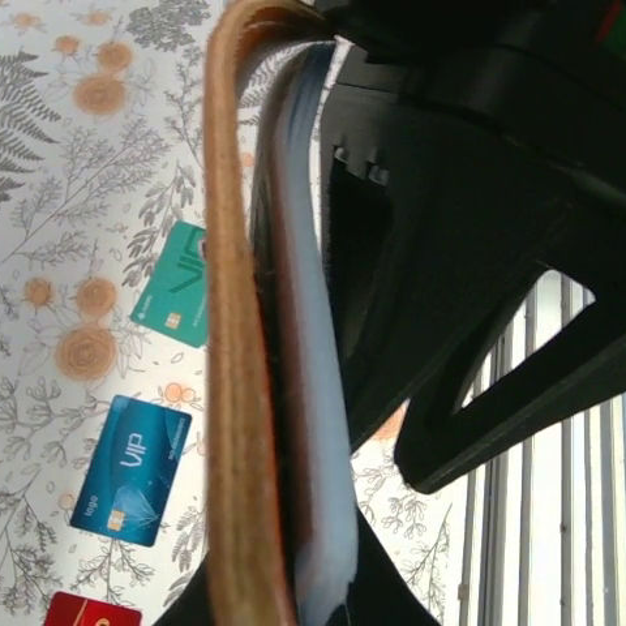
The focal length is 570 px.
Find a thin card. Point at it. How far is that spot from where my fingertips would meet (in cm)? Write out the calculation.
Where the fingertips would meet: at (298, 515), depth: about 9.5 cm
Thin card: at (133, 466), depth: about 36.1 cm
Ahead = object depth - fingertip depth = 36.1 - 9.5 = 26.6 cm
Right of the fingertips: about -10.1 cm
Down from the fingertips: about 6.5 cm
Total distance = sqrt(ahead^2 + right^2 + down^2) = sqrt(26.6^2 + (-10.1)^2 + 6.5^2) = 29.2 cm
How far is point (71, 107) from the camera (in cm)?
44.5
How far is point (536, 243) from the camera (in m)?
0.08
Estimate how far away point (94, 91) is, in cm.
45.2
